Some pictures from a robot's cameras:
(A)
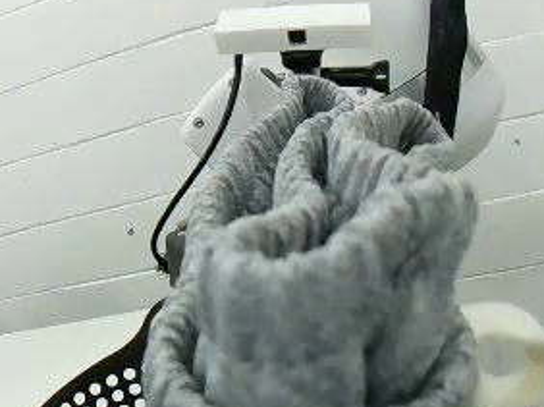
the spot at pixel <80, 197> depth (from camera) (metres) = 1.8
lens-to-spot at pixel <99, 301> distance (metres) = 1.9
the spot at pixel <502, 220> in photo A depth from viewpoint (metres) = 1.7
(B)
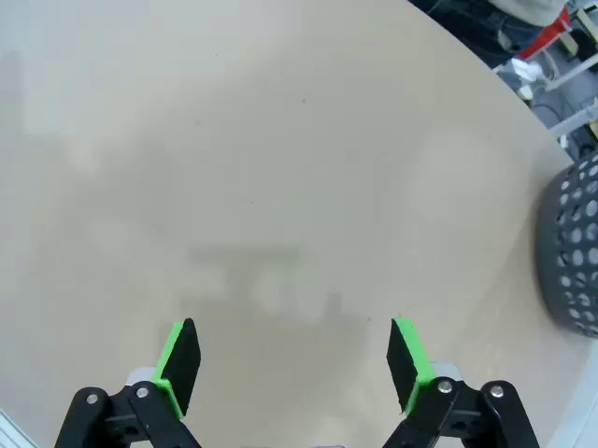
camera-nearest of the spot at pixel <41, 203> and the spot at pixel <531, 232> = spot at pixel <41, 203>
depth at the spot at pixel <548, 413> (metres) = 0.3
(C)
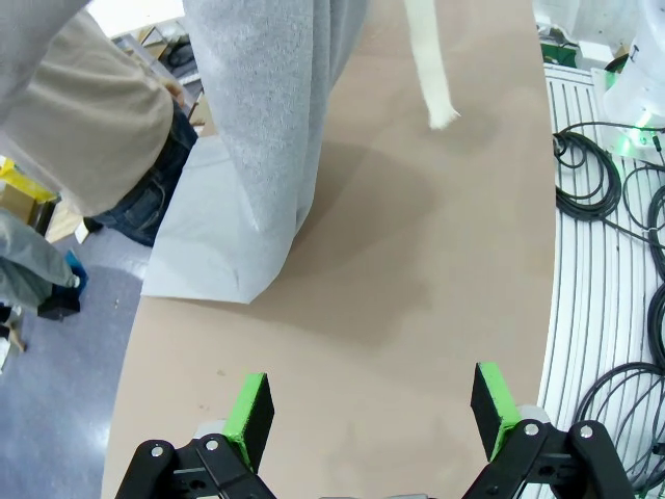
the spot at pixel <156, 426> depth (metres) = 0.5
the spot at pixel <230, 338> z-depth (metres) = 0.5
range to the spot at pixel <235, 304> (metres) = 0.5
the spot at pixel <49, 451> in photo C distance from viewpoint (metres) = 1.4
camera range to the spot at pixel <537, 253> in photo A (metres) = 1.7
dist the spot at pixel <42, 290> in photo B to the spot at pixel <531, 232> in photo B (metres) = 0.5
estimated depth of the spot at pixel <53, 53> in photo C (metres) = 0.4
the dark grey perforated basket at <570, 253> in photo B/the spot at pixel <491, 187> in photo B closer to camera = dark grey perforated basket at <570, 253> in photo B
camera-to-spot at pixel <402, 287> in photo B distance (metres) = 0.3
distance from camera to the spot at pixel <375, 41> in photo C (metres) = 0.6
